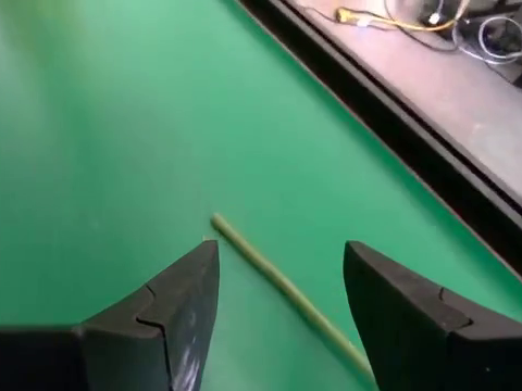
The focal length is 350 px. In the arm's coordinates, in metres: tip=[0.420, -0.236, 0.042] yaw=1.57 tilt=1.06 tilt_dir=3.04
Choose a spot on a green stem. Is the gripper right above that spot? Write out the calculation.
Green stem: at (283, 282)
Spot straight below the gripper: (258, 309)
Error right in the picture ≈ 0.010 m
Error up in the picture ≈ 0.011 m
Picture right, in the arm's axes = (cos(yaw), sin(yaw)) = (cos(1.57), sin(1.57)) = (0.001, 1.000)
Picture up, in the arm's axes = (-sin(yaw), cos(yaw)) = (-1.000, 0.001)
Move = error right × picture right + error up × picture up = 0.010 × (0.001, 1.000) + 0.011 × (-1.000, 0.001) = (-0.011, 0.010) m
New position = tip + move = (0.420, -0.236) + (-0.011, 0.010) = (0.409, -0.226) m
Distance to move = √((-0.011)² + 0.010²) = 0.015 m
Lined up (within 0.02 m)? 0.015 < 0.02, so yes
